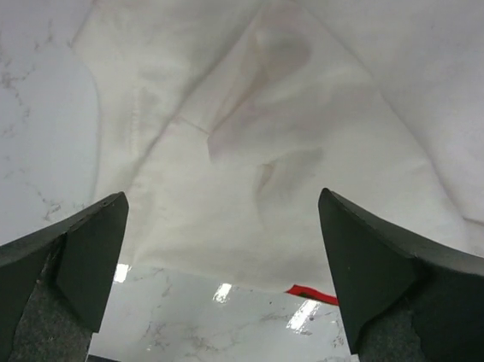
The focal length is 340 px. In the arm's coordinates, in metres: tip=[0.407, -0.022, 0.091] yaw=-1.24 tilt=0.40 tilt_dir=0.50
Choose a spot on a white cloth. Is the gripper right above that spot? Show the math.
White cloth: at (411, 14)
Going straight down, the gripper lands at: (231, 129)
Gap right in the image ≈ 0.096 m
Gap up in the image ≈ 0.071 m
Image right, in the arm's axes = (cos(yaw), sin(yaw)) = (cos(-1.24), sin(-1.24)) = (0.325, -0.946)
Image up, in the arm's axes = (-sin(yaw), cos(yaw)) = (0.946, 0.325)
Move = gap right × image right + gap up × image up = 0.096 × (0.325, -0.946) + 0.071 × (0.946, 0.325) = (0.098, -0.068) m
New position = tip + move = (0.407, -0.022) + (0.098, -0.068) = (0.505, -0.090) m
Length of the move = √(0.098² + (-0.068)²) = 0.119 m
Lined up (within 0.02 m)? 0.119 ≥ 0.02, so no
